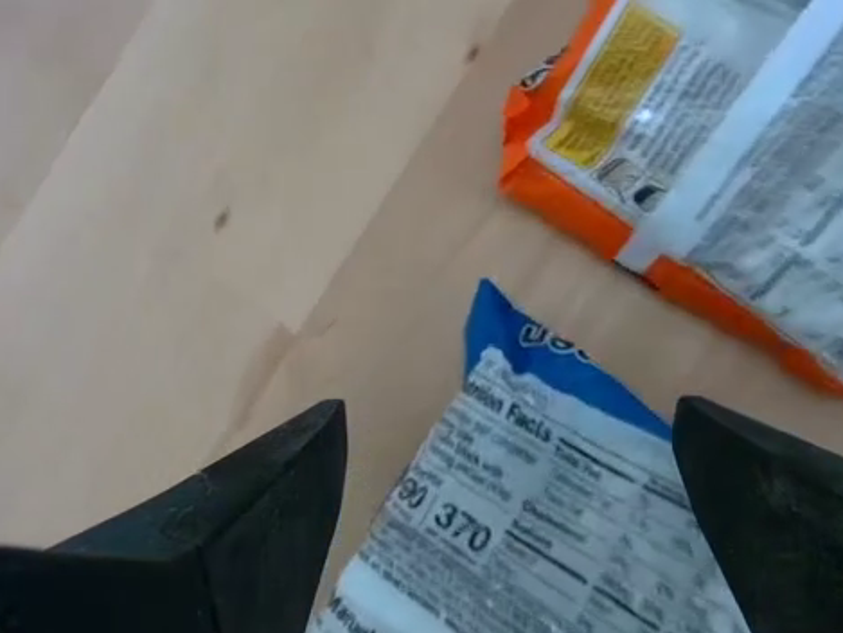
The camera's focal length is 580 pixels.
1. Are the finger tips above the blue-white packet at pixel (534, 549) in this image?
yes
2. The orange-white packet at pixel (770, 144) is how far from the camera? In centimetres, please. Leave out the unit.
12.0
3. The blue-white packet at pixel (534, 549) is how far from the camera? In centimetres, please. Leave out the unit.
11.3
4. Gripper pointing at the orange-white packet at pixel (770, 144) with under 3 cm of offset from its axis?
no
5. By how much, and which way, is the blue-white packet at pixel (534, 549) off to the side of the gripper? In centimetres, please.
right by 0.4
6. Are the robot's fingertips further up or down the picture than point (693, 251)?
down
